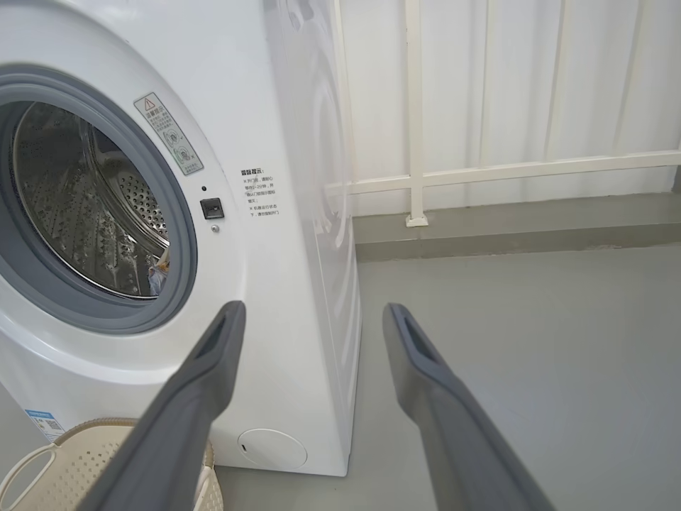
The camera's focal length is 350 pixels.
(1) how far away is the basket seen at (x=69, y=468) from the camera in this shot
Solution: It's about 49.5 cm away.
(2) Determine the distance from the basket seen at (x=69, y=468) to the white railing seen at (x=523, y=170).
Solution: 127.4 cm
(3) How far from the camera would you say the white railing seen at (x=523, y=170) is?
Solution: That's 107.2 cm.
(4) How far do you reckon point (x=599, y=147) is from point (x=30, y=253)?
Solution: Somewhere around 140.3 cm.
